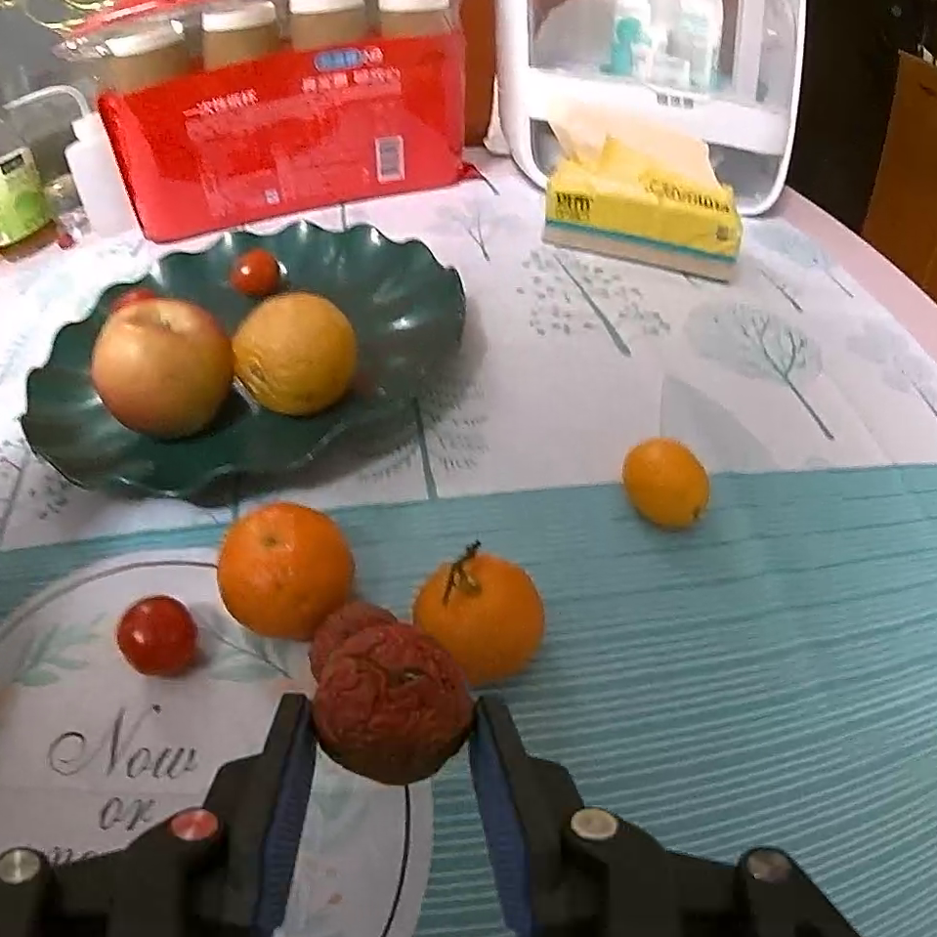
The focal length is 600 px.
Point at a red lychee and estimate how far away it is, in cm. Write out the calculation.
Position in the image: (392, 714)
Endpoints: (323, 669), (462, 738)
Size in pixels = sqrt((462 - 323)^2 + (738 - 669)^2) = 155 px
Real size: about 2.9 cm
Depth = focal length * real size / size in pixels = 600 * 2.9 / 155 = 11.2 cm
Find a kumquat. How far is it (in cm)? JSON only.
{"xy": [665, 482], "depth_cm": 19.9}
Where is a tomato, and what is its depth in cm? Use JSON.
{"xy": [157, 633], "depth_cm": 18.3}
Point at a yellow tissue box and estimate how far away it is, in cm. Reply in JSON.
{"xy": [644, 211], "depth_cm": 31.3}
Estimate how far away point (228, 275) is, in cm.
34.9
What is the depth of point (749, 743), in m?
0.161
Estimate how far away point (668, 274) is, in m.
0.335
